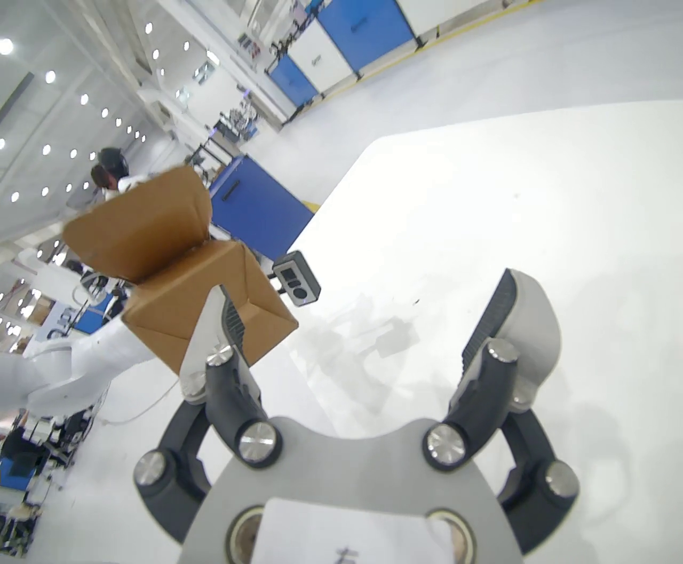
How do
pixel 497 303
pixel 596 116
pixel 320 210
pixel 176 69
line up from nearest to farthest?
pixel 497 303 < pixel 596 116 < pixel 320 210 < pixel 176 69

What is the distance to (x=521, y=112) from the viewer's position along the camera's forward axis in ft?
4.774

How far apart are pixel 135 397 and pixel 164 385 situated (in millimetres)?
729

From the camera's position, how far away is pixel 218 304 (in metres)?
0.104

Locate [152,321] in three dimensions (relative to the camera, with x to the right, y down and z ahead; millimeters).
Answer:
(-119, 30, 145)

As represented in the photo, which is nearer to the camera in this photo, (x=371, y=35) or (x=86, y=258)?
(x=86, y=258)

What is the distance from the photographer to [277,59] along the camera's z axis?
4.738 meters

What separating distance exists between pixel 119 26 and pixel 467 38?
620.9 centimetres

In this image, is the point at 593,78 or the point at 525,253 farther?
the point at 593,78

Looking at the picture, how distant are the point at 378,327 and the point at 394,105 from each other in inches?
120.42

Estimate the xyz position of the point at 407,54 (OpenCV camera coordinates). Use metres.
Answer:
(0.793, -3.097, 3.539)

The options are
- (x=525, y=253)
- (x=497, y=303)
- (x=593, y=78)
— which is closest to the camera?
(x=497, y=303)

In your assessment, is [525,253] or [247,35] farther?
[247,35]

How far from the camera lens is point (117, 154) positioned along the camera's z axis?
1907 millimetres

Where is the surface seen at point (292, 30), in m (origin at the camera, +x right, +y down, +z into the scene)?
(-1.050, -4.208, 4.235)

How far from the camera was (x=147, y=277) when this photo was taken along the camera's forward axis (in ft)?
0.600

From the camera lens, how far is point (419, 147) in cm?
59.8

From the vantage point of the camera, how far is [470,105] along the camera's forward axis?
6.010 ft

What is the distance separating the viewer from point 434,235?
0.420 metres

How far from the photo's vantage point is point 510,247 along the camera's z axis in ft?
1.080

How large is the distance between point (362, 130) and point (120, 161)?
2366 millimetres

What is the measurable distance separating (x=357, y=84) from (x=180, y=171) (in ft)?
16.665

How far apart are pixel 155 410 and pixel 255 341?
119.89 inches
